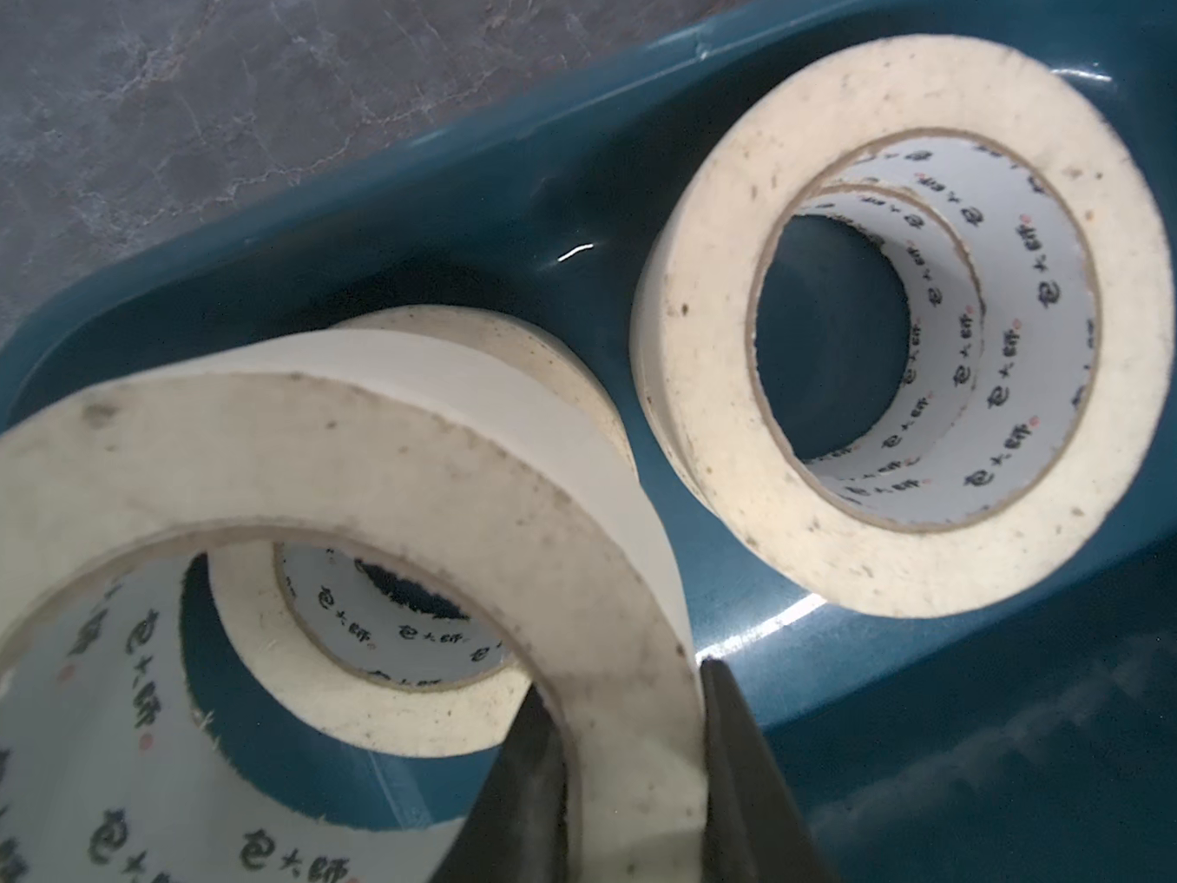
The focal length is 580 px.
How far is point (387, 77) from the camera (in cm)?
18.9
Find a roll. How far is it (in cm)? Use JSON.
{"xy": [926, 138], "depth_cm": 12.3}
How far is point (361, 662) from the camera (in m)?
0.16
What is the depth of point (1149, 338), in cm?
12.7
